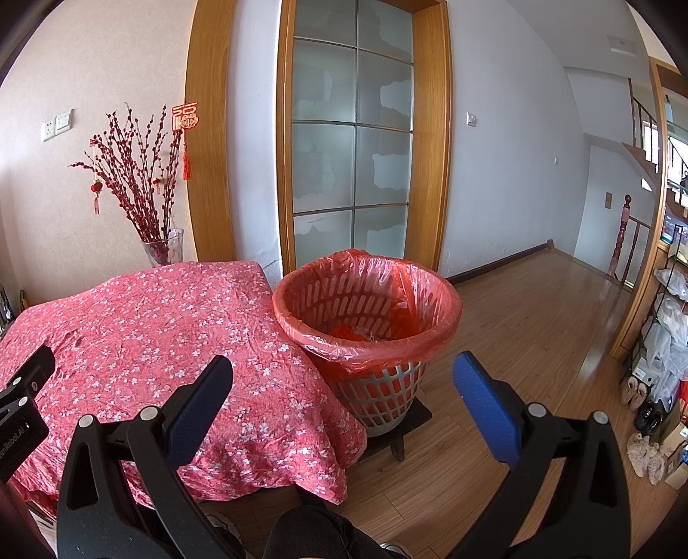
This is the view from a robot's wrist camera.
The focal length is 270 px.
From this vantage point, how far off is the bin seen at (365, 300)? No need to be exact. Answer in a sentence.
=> The bin seen at (365, 300) is at a depth of 0.5 metres.
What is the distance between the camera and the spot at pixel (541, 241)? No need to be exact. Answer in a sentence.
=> The depth of the spot at pixel (541, 241) is 2.7 metres.
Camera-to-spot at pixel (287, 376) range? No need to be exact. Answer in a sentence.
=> The distance from the camera to the spot at pixel (287, 376) is 0.3 metres.
